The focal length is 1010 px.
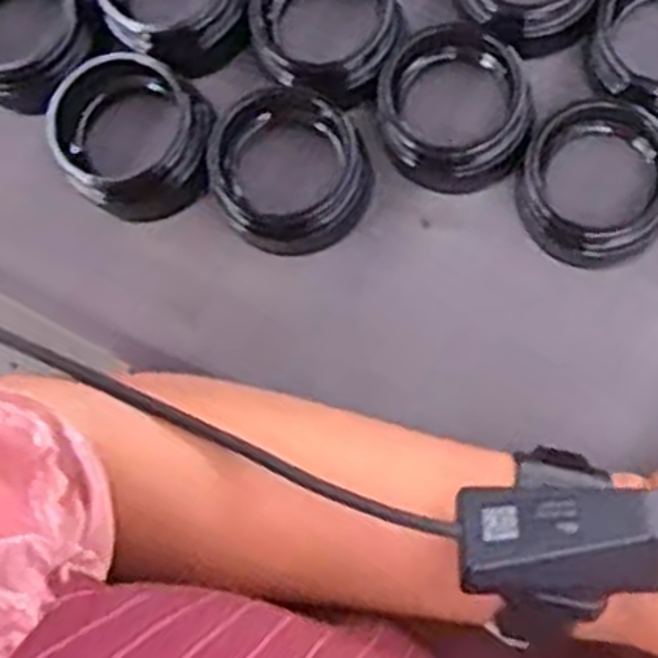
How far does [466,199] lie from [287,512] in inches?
6.39

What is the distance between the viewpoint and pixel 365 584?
34.9cm

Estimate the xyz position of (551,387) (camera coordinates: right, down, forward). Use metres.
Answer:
(0.104, 0.027, 0.463)

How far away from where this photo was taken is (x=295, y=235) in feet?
1.462

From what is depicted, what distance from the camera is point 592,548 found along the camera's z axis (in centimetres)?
30.5

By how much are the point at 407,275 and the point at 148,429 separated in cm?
14.6

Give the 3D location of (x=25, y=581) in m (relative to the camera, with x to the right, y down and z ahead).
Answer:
(-0.074, 0.063, 0.267)

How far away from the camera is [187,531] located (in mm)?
345

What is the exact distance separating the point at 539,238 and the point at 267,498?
175 mm

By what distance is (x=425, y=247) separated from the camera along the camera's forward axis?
0.439 metres

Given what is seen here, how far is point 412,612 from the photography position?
0.353 metres

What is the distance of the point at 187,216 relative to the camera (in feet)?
1.516

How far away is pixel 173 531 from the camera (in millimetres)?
344

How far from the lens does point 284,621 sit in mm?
301

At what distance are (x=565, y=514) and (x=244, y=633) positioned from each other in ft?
0.336

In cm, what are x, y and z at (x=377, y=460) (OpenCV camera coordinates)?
(1.8, 4.6, 36.0)

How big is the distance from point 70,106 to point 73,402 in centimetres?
16.6

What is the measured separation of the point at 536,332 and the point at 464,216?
67 millimetres
